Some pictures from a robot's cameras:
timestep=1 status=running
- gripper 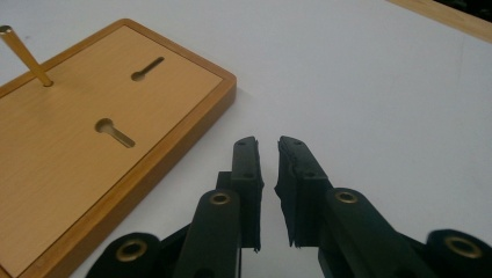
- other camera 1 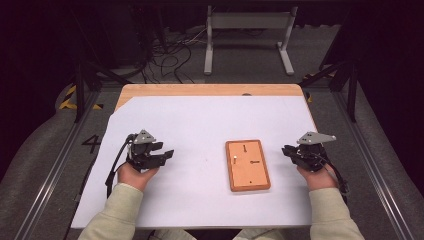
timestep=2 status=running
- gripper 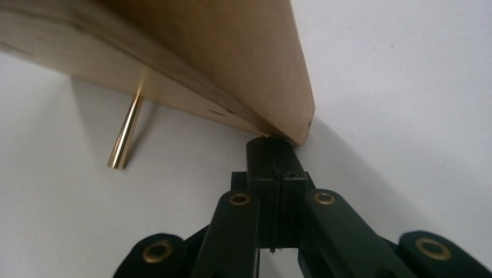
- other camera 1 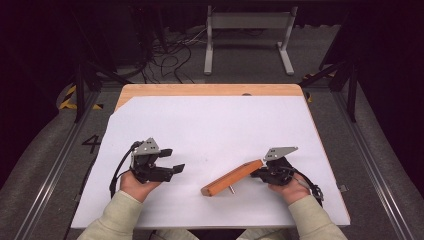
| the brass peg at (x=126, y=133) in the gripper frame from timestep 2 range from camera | 143 mm |
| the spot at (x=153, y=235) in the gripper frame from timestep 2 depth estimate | 60 mm |
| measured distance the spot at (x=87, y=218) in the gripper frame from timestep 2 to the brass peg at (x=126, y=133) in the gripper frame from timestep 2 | 48 mm |
